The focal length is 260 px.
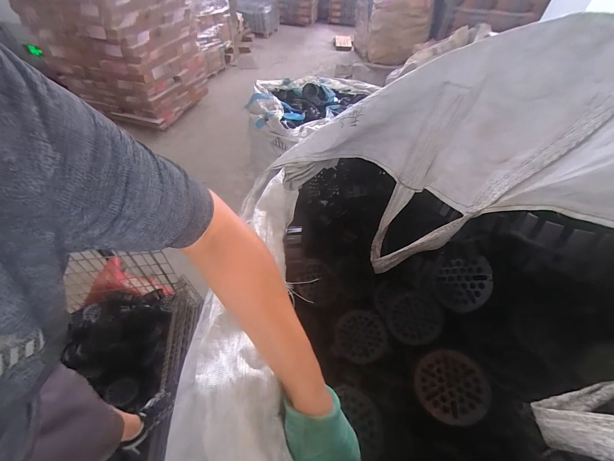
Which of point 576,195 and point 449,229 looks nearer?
point 576,195

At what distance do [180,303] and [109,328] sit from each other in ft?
1.105

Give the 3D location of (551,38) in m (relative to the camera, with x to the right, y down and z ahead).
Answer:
(0.507, -0.398, 0.535)

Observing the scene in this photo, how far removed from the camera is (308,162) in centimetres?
82.7

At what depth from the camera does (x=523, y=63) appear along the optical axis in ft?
1.846

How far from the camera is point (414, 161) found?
74.9 cm

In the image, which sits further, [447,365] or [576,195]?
[447,365]

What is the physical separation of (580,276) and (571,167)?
6.49 inches

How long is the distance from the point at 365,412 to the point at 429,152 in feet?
2.129

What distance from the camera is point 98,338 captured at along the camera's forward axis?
1.254m

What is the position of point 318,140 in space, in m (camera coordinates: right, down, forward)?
(0.035, -0.276, 0.793)

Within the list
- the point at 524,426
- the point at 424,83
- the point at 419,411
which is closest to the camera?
the point at 524,426

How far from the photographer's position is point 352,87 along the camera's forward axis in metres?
2.120

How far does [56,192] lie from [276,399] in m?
0.313

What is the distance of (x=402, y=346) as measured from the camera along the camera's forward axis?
63.1 centimetres

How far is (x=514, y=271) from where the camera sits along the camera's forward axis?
49.3cm

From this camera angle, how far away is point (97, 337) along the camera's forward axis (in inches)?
49.42

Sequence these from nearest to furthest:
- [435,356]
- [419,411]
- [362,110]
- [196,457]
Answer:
[196,457], [419,411], [435,356], [362,110]

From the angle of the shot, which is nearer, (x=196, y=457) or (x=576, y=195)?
(x=196, y=457)

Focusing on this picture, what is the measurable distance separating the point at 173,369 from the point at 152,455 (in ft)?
1.081

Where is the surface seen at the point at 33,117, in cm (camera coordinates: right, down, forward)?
(-16.6, -6.9, 15.6)

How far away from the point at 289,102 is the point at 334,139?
1349 millimetres

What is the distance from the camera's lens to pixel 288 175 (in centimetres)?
78.3
